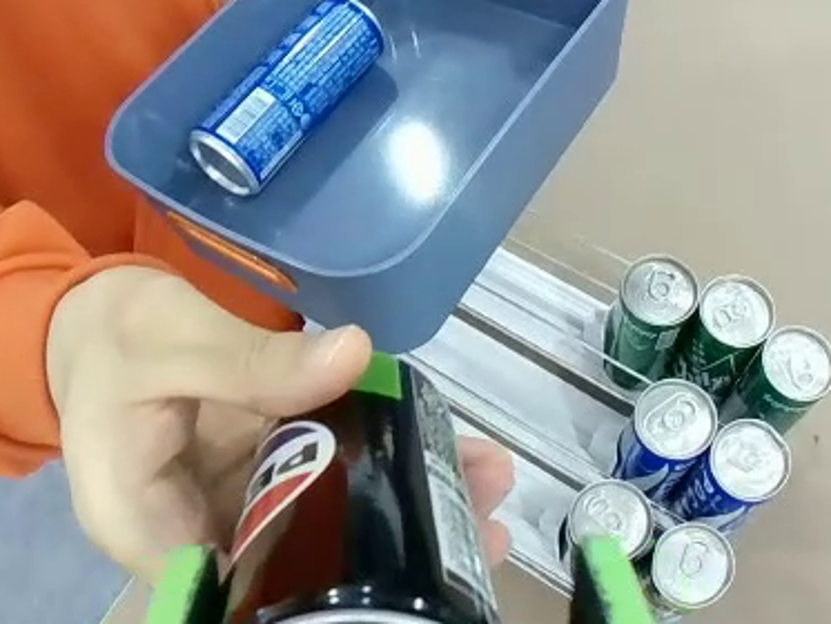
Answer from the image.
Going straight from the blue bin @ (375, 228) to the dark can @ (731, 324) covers 24cm.
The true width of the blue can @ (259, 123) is 5cm.
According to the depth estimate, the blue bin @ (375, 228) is 46cm from the camera.
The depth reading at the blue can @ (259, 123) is 44cm.
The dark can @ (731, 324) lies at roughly 49cm from the camera.
